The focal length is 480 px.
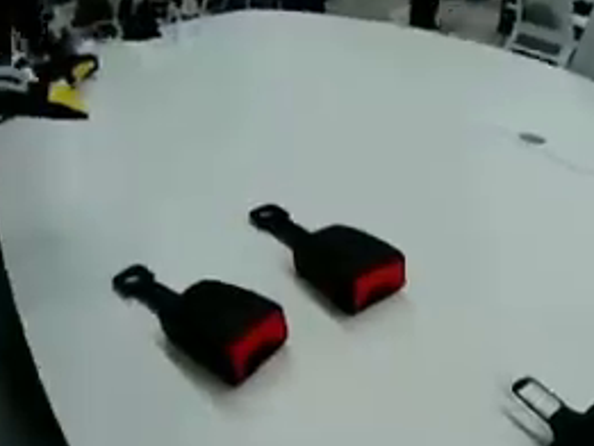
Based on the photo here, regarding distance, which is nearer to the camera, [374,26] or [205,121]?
[205,121]

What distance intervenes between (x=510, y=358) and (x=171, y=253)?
0.264m

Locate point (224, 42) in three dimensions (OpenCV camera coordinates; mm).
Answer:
(-200, -477, 1193)

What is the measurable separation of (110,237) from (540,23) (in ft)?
9.992

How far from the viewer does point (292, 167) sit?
499 millimetres

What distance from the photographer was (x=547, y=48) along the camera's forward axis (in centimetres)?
258.0

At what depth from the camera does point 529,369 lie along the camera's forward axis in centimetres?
25.7

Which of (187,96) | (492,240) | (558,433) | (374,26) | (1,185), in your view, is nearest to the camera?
(558,433)

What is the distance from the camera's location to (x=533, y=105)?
2.351 feet

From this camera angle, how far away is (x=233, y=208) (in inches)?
17.06

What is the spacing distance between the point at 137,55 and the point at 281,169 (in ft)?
2.929

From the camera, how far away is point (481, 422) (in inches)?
8.99

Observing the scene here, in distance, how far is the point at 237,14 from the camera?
173.5cm

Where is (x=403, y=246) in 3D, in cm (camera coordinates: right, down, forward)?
(8.3, 1.8, 37.0)

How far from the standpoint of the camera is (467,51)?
1076mm

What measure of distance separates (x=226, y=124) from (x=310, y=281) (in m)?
0.358

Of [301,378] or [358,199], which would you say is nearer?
[301,378]

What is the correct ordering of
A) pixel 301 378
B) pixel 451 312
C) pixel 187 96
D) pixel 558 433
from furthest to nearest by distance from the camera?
pixel 187 96
pixel 451 312
pixel 301 378
pixel 558 433

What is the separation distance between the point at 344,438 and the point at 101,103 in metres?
0.771

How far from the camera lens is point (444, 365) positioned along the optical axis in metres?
0.264

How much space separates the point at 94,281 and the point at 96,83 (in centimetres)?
76.0

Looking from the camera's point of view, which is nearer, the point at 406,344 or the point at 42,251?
the point at 406,344

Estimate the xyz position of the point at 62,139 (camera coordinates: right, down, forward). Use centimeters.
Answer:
(-35.4, -14.3, 66.7)
